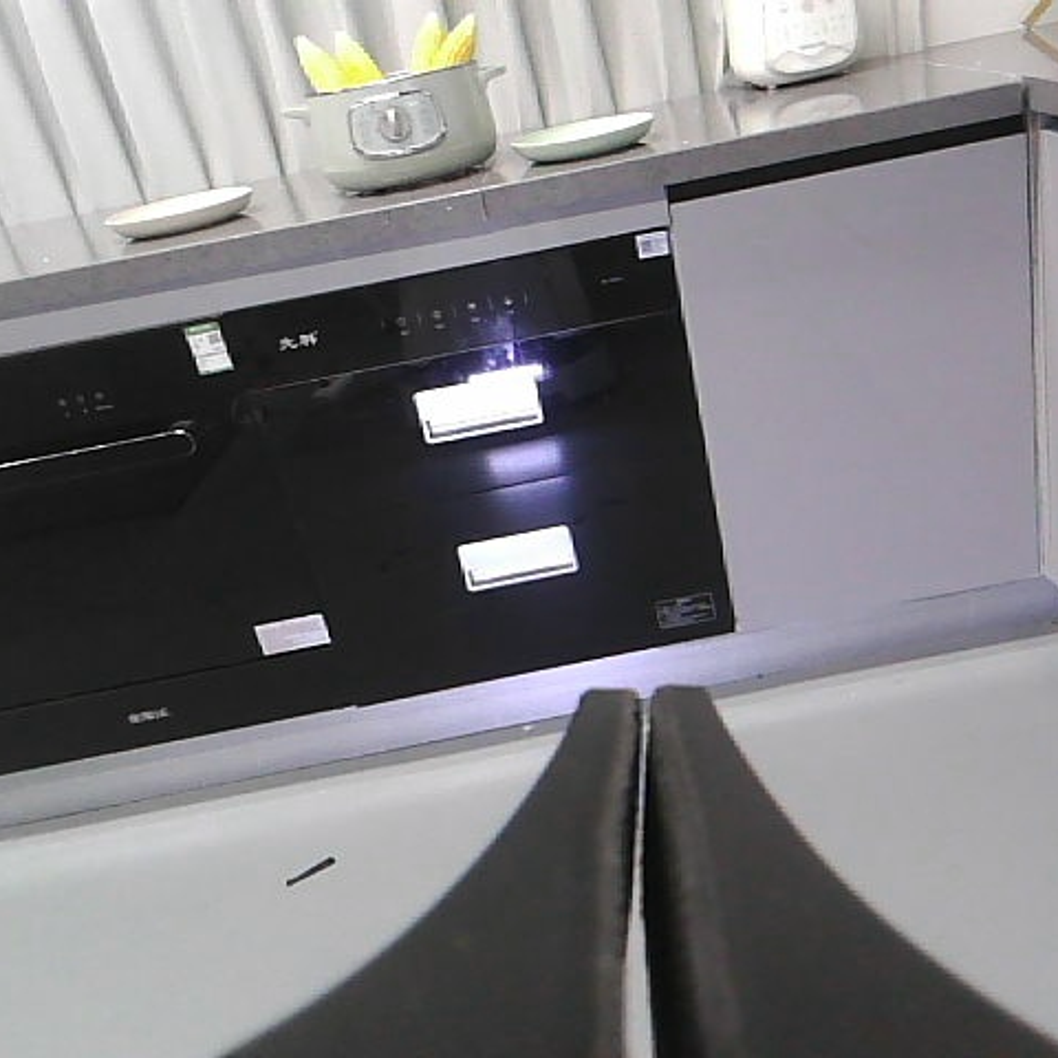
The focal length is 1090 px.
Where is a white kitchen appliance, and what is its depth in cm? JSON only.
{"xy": [785, 42], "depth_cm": 171.5}
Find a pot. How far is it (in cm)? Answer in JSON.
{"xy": [397, 131], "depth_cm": 140.1}
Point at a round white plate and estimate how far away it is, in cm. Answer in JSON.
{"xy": [208, 208], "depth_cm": 145.3}
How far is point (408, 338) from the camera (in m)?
1.438
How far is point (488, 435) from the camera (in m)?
1.504
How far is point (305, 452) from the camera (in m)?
1.492
